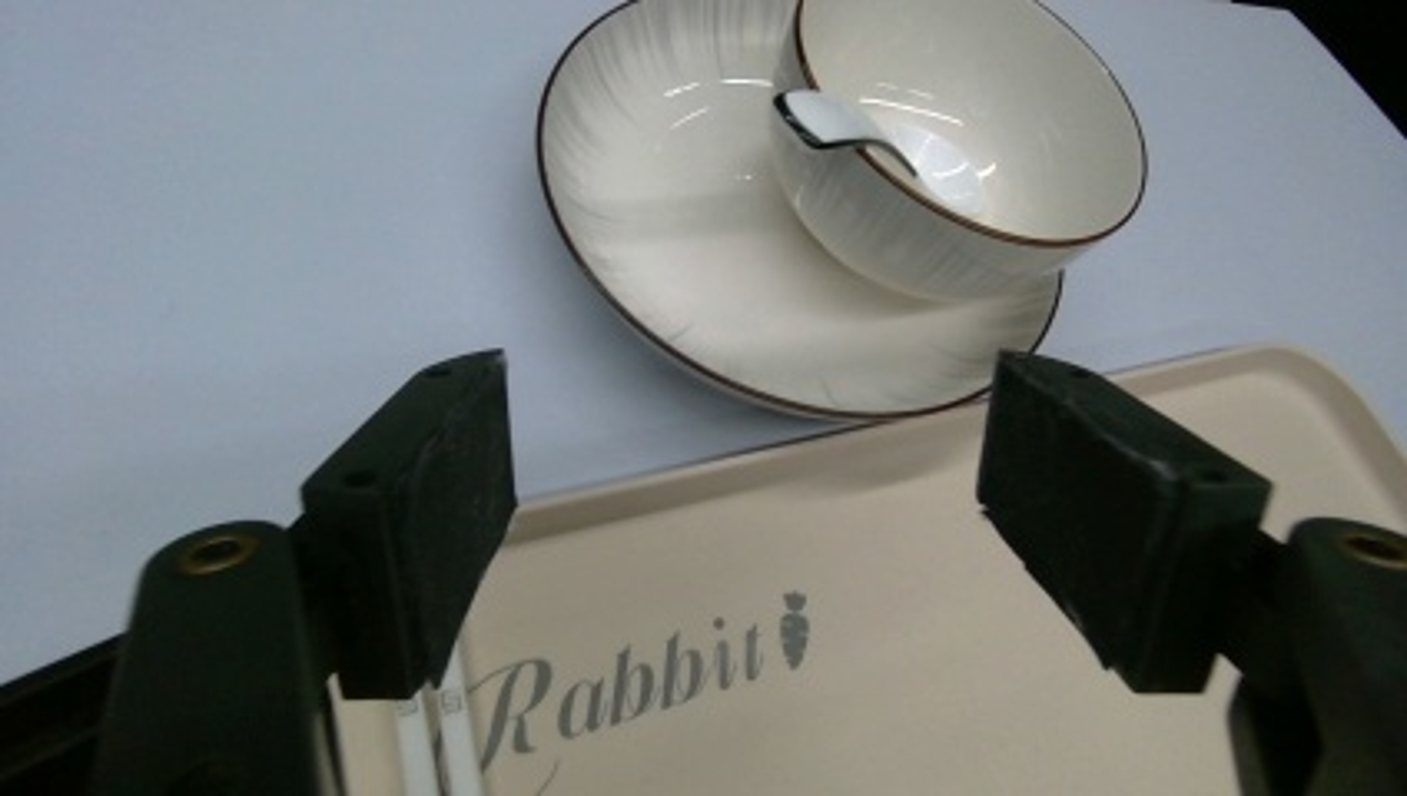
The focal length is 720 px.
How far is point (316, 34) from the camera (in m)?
0.255
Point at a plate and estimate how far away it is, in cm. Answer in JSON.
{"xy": [701, 257], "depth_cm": 24.1}
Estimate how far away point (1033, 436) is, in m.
0.091
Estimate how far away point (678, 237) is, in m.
0.242
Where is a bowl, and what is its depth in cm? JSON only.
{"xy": [990, 91], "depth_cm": 24.5}
